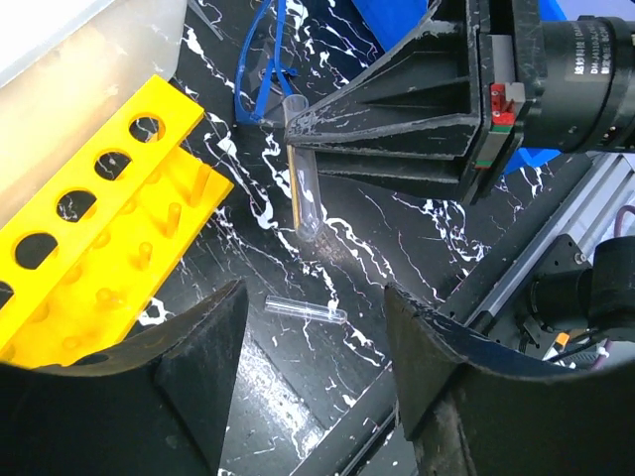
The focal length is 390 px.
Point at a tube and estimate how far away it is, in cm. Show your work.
Pixel: (276, 304)
Edges: (265, 302), (346, 319)
Size in the image = sqrt((346 - 265)**2 + (319 - 302)**2) = 83 px
Actual size ~ 7.6 cm
Distance = focal length * actual size / size in the image = 390 * 7.6 / 83 = 35.7 cm
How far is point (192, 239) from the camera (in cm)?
32.4
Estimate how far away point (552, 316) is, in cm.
41.6
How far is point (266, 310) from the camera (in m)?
0.34
